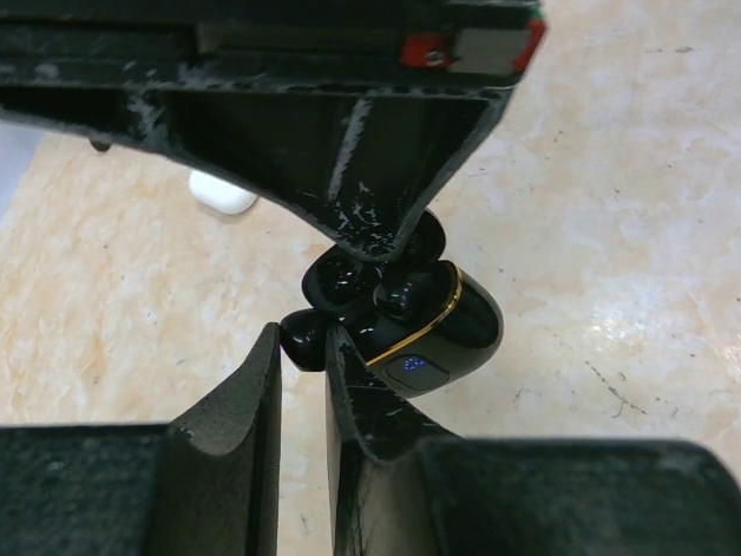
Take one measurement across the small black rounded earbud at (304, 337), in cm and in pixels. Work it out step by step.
Real span ≈ 1.7 cm
Endpoints: (296, 365), (313, 309)
Apparent span = √((313 − 296)² + (365 − 309)²) = 59 px
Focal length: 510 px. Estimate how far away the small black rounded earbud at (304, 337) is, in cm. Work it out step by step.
Depth = focal length × real span ÷ apparent span = 510 × 1.7 ÷ 59 = 14.7 cm
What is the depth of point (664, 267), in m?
0.244
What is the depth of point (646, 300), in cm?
24.3
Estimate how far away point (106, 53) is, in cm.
7.4
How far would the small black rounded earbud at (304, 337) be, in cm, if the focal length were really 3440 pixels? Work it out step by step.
Depth = focal length × real span ÷ apparent span = 3440 × 1.7 ÷ 59 = 99.1 cm
